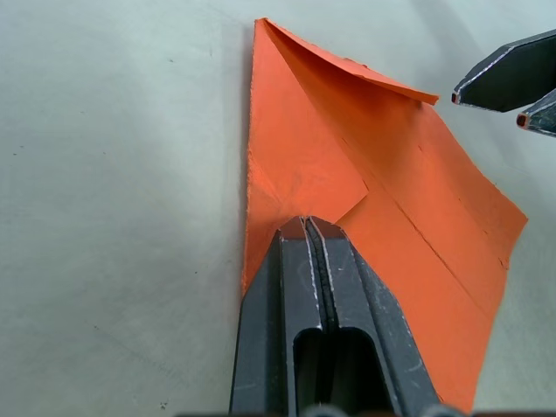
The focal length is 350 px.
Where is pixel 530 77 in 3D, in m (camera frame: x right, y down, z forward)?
(0.113, -0.059, 0.153)

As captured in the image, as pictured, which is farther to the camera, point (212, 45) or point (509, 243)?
point (509, 243)

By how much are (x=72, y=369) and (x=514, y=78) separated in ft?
0.624

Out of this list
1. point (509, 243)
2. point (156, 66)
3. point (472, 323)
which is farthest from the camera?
point (509, 243)

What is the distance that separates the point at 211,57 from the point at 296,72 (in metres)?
0.029

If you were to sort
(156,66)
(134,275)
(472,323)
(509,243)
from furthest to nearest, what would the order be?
(509,243) > (472,323) > (156,66) > (134,275)

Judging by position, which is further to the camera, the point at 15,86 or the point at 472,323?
the point at 472,323

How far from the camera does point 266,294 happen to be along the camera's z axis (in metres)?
0.068

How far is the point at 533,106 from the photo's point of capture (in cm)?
12.8

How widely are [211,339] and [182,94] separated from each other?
0.069m

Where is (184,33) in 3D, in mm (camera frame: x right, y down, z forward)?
(-30, -57, 111)

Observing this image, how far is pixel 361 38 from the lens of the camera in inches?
6.40

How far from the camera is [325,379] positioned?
6.2cm

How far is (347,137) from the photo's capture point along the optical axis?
0.411ft

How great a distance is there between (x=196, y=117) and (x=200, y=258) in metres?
0.042

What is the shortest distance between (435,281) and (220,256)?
0.079m

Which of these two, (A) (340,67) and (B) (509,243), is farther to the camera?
(B) (509,243)

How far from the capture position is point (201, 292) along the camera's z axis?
8.4 centimetres

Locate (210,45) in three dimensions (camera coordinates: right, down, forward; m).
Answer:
(-0.023, -0.054, 0.114)

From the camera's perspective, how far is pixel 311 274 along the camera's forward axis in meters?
0.067

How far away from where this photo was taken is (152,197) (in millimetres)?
87

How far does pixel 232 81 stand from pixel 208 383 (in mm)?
88

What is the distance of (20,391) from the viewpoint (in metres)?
0.062
